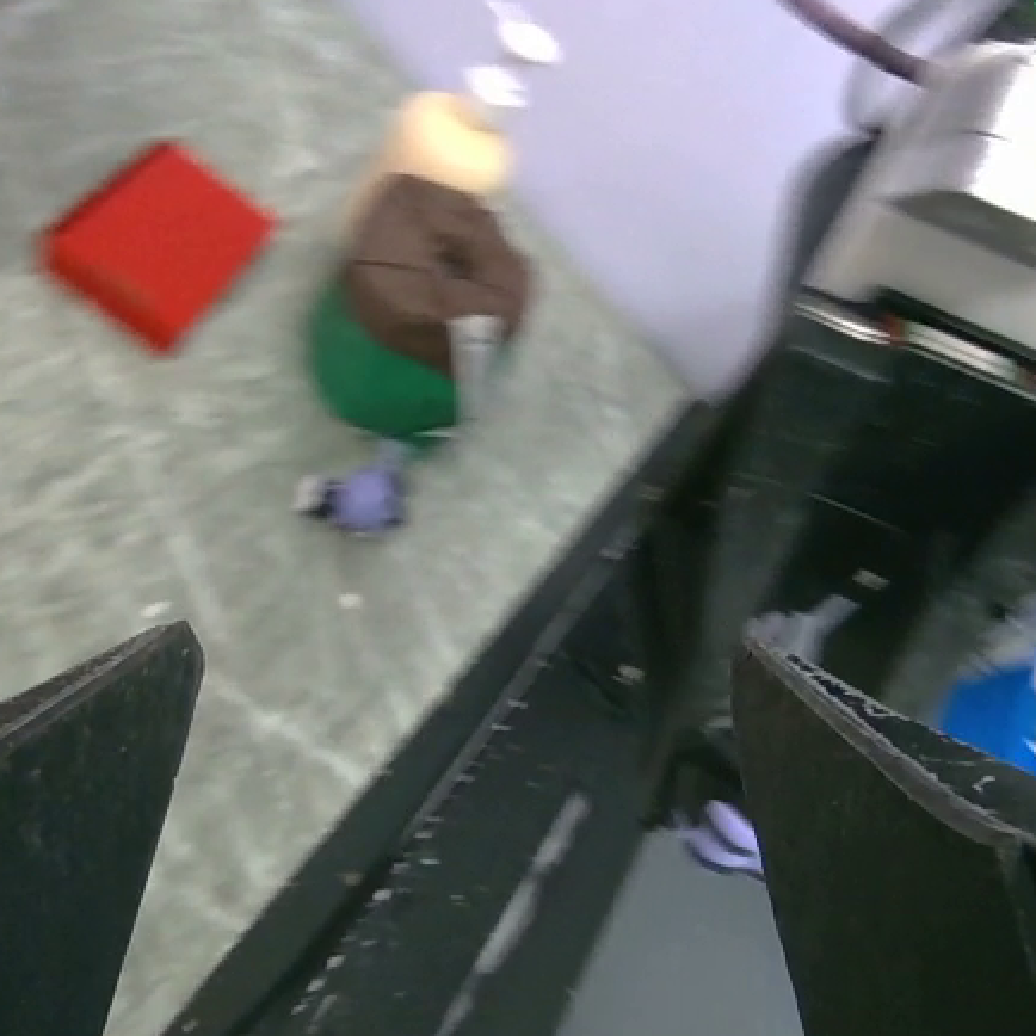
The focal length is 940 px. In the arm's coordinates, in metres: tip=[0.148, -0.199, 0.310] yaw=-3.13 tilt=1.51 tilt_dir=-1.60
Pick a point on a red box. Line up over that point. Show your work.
Red box: at (156, 244)
Going straight down, the gripper lands at: (36, 955)
Offset right in the image ~ -0.044 m (measured parallel to the ground, though from here the point appears right of the landing spot)
Offset up in the image ~ 0.358 m
Image right, in the arm's axes = (cos(yaw), sin(yaw)) = (cos(-3.13), sin(-3.13)) = (-1.000, -0.012)
Image up, in the arm's axes = (-sin(yaw), cos(yaw)) = (0.012, -1.000)
Move = offset right * image right + offset up * image up = -0.044 * (-1.000, -0.012) + 0.358 * (0.012, -1.000) = (0.048, -0.357) m
Goal = tip + move = (0.148, -0.199) + (0.048, -0.357) = (0.196, -0.556) m
Length of the move = sqrt(0.048**2 + (-0.357)**2) = 0.360 m
Lined up already (within 0.02 m)? 0.360 >= 0.02, so no
